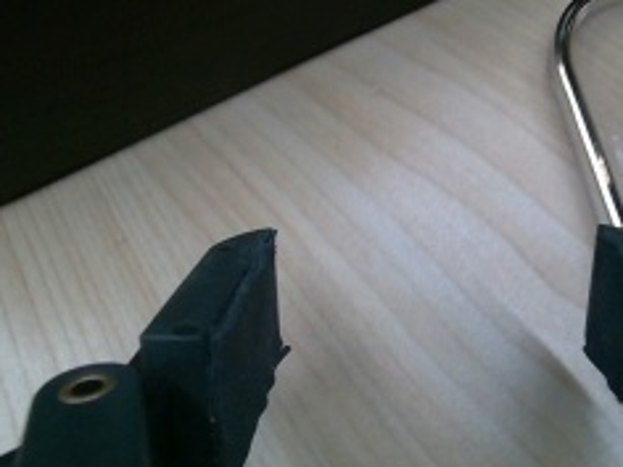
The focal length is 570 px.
Measured from the camera, the spot at (574, 299) is 11.4 centimetres away.
Measured from the camera, the spot at (473, 362) is 11.0 centimetres away.
Measured from the camera, the spot at (600, 30) is 15.6 centimetres away.
Measured from the camera, the spot at (191, 69) is 14.1 centimetres away.
